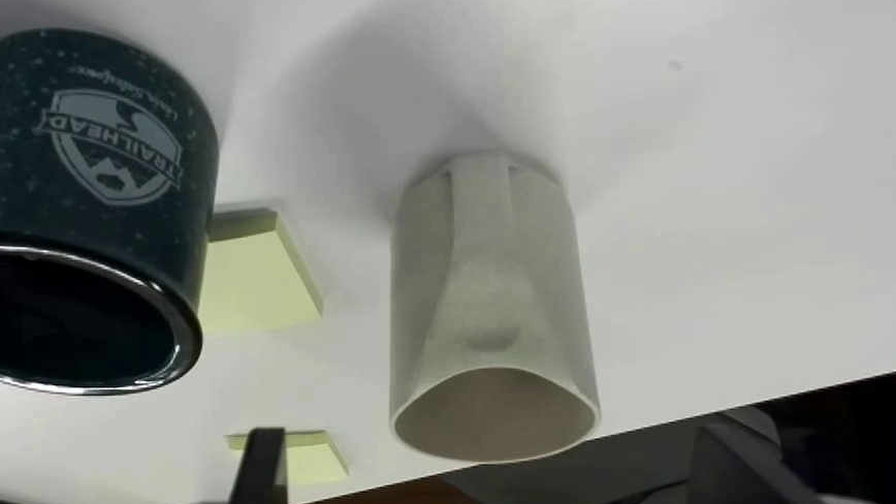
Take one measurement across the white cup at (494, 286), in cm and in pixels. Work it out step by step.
Physical size ≈ 12.9 cm
Edge pixels: (494, 153), (494, 462)
Size in the image = 462 − 153 = 309 px
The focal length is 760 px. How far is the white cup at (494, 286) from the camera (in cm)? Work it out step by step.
Distance from the camera = focal length × physical size / size in the image = 760 × 12.9 / 309 = 31.7 cm
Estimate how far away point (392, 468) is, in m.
0.618
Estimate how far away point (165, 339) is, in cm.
26.4
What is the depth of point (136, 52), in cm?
25.5
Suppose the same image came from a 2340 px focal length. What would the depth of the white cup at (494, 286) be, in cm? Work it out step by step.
Distance from the camera = focal length × physical size / size in the image = 2340 × 12.9 / 309 = 97.7 cm
